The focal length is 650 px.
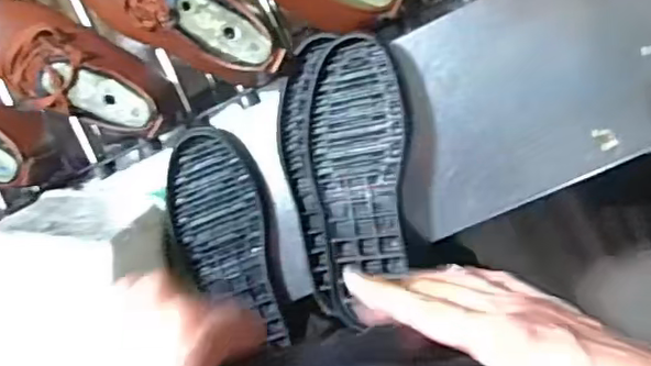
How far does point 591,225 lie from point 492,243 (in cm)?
20.3

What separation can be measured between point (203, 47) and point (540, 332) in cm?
41.4

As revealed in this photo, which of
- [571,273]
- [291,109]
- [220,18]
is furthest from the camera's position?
[571,273]

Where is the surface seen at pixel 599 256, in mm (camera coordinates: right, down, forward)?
(562, 147, 1429)

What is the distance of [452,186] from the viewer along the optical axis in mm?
694

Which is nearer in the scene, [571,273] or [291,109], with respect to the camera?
[291,109]

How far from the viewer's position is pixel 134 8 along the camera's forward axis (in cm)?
63.0

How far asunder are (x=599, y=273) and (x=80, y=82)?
3.856 feet

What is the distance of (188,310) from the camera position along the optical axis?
0.263m

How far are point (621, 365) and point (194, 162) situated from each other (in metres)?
0.460

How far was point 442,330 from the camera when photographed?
14.03 inches

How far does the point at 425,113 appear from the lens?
0.683m

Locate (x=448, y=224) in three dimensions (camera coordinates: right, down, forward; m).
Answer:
(0.126, 0.042, 0.706)

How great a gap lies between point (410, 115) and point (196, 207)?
247 millimetres

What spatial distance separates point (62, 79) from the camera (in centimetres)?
61.6

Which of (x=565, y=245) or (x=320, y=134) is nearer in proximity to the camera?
(x=320, y=134)

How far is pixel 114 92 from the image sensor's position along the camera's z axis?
2.073 ft

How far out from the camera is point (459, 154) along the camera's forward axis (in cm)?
68.7

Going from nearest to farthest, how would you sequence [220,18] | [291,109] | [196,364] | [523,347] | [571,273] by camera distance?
[196,364] < [523,347] < [220,18] < [291,109] < [571,273]

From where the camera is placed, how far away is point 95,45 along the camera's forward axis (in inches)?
26.41

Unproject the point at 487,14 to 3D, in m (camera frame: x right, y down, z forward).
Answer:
(0.165, -0.174, 0.674)

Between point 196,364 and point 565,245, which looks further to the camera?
point 565,245

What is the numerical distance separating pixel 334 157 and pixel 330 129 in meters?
0.029
